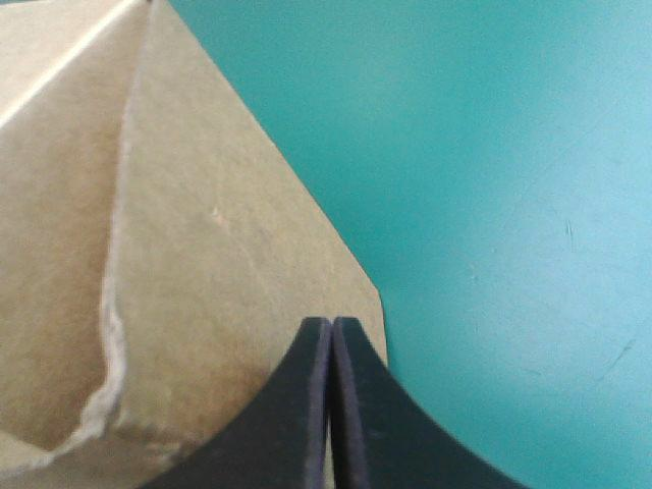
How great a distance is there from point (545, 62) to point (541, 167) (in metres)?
0.057

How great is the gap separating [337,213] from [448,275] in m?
0.072

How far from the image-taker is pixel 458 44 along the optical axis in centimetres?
28.2

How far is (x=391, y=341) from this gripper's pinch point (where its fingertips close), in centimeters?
13.5

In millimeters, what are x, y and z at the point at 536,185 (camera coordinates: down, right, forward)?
(-17, 101, 242)

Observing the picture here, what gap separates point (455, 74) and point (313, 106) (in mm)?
88

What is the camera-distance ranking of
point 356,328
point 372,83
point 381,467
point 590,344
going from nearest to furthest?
point 381,467, point 356,328, point 590,344, point 372,83

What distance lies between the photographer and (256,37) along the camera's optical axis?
34.9cm

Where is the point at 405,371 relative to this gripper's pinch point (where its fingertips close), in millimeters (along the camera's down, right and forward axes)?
(40, 38, 120)

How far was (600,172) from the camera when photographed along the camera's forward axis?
0.758ft

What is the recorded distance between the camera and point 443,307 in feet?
0.802

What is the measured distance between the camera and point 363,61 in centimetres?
30.8

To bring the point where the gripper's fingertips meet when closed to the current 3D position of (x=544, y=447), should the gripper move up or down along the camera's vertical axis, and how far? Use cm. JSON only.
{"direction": "down", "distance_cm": 6.1}

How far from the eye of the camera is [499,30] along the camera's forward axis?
27.3cm

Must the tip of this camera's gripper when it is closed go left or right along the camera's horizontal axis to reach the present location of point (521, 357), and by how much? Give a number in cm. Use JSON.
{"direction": "right", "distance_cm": 8.5}

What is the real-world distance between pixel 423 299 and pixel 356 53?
15.8cm

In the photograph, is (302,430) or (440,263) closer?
(302,430)

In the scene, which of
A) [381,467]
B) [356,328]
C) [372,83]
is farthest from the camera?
[372,83]

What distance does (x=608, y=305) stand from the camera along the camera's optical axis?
8.43 inches

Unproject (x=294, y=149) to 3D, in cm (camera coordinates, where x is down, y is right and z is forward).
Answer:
(-4.4, -1.9, 31.2)

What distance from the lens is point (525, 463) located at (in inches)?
8.29

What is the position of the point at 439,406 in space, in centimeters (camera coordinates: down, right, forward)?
(8.5, 5.2, 23.1)

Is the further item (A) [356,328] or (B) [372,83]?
(B) [372,83]

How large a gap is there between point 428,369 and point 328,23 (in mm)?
221

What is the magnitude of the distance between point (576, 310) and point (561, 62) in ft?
0.403

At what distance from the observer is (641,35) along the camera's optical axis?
0.788ft
